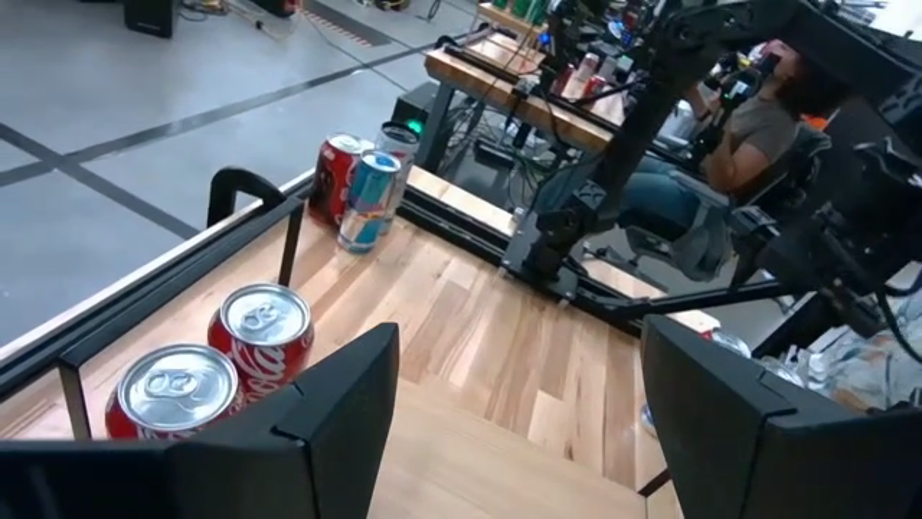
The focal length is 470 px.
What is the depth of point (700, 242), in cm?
187.9
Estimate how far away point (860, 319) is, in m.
0.45
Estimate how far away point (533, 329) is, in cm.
66.8
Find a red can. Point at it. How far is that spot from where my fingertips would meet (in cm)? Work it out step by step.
Where the fingertips would meet: at (507, 345), depth ≈ 11.0 cm
Red can: at (343, 146), depth ≈ 60.9 cm
Ahead = object depth − fingertip depth = 60.9 − 11.0 = 49.9 cm
Right of the fingertips ≈ -16.7 cm
Down from the fingertips ≈ -17.2 cm
Total distance = √(ahead² + right² + down²) = √(49.9² + (-16.7)² + (-17.2)²) = 55.4 cm
